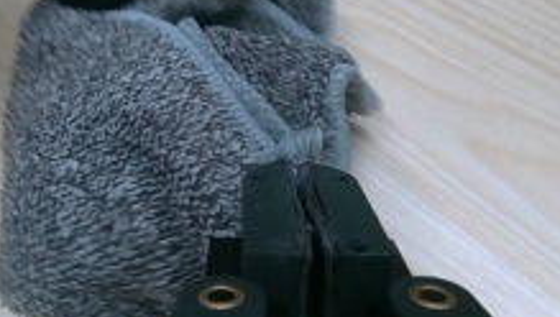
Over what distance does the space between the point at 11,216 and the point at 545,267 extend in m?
0.17

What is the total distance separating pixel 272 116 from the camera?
140 millimetres

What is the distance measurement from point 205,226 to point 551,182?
5.48 inches

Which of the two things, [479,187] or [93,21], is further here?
[479,187]

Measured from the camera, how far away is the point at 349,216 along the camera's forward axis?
0.09 m

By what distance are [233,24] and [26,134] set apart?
80 millimetres

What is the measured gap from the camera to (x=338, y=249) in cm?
7.9

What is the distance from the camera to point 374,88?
0.729 feet

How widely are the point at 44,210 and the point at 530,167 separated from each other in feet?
0.54

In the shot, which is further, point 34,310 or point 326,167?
point 34,310

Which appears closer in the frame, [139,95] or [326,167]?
[326,167]

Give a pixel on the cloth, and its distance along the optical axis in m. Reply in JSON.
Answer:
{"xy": [129, 170], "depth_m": 0.139}

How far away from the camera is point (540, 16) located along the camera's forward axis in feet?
0.81

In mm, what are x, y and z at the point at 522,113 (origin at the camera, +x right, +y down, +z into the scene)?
(92, -17, 218)

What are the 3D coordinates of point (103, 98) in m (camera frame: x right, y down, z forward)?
(-0.046, -0.016, 0.143)

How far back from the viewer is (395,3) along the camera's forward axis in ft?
0.81

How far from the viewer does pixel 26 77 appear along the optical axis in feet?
0.53

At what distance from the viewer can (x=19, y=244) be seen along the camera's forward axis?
5.47 inches
